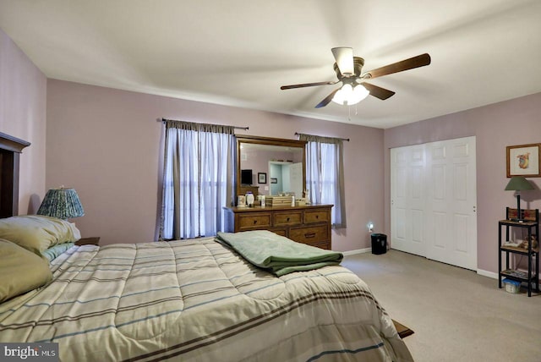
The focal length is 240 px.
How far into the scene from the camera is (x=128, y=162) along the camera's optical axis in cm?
314

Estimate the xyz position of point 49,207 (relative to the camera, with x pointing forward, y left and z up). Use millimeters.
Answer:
(2240, 2029, -244)

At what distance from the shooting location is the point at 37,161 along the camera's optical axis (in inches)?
103

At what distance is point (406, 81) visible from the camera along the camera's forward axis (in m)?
2.86

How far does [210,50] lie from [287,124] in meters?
2.17

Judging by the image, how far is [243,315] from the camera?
1097mm

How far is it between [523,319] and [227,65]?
391 centimetres

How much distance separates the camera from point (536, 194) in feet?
10.5

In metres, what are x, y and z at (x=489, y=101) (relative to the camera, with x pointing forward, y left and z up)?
(3.48, -3.12, 1.14)

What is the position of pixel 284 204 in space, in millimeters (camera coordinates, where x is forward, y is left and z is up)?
(3824, -219, -364)

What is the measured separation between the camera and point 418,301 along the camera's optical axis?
283 cm

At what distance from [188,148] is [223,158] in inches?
20.8

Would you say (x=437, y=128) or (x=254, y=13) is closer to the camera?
(x=254, y=13)

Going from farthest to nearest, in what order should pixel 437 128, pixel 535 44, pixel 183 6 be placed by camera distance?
1. pixel 437 128
2. pixel 535 44
3. pixel 183 6

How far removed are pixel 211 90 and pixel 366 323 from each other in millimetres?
2931

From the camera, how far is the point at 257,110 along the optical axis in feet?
13.0

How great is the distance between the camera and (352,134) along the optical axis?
4871mm

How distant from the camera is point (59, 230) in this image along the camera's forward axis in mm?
1800

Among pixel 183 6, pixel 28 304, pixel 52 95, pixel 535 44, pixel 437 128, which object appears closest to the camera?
pixel 28 304

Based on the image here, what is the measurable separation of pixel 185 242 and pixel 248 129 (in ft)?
7.19

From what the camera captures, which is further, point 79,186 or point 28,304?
point 79,186

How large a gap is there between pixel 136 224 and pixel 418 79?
3.88 m

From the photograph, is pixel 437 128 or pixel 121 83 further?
pixel 437 128
